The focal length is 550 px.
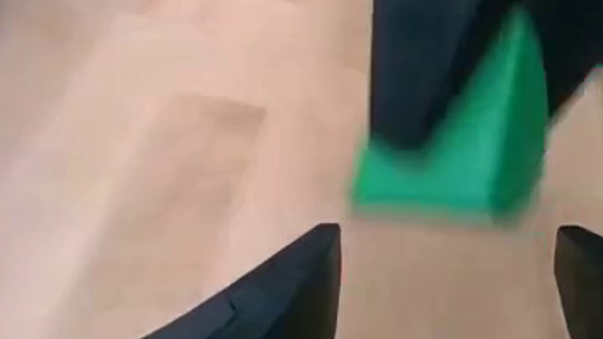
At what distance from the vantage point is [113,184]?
0.251 m

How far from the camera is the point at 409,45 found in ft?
0.314

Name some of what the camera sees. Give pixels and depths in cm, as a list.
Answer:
- block (470,155): 9.1 cm

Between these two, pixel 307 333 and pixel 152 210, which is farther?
pixel 152 210

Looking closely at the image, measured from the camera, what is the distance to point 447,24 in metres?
0.091

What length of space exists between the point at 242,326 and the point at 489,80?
0.059 metres

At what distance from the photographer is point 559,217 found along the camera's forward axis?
252 millimetres

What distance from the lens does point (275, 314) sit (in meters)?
0.072

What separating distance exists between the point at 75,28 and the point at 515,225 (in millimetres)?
247

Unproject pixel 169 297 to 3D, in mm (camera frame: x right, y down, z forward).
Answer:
(-49, 48, 222)

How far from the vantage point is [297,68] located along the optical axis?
304 millimetres

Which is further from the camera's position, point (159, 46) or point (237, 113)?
point (159, 46)

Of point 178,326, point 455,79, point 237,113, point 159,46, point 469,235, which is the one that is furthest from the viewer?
point 159,46

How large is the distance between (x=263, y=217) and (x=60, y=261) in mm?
78

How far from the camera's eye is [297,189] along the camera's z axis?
0.836 feet

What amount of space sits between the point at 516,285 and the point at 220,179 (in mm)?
139

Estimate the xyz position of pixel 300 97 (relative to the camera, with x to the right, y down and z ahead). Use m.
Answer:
(0.001, -0.037, 0.290)

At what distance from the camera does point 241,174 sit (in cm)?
25.9
